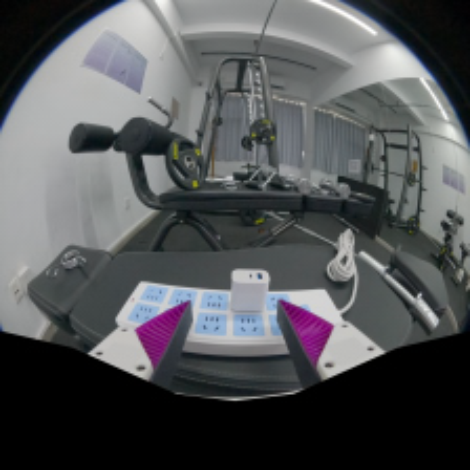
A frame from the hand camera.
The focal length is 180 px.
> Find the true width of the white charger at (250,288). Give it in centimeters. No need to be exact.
4 centimeters wide.
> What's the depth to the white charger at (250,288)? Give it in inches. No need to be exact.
8 inches, roughly.
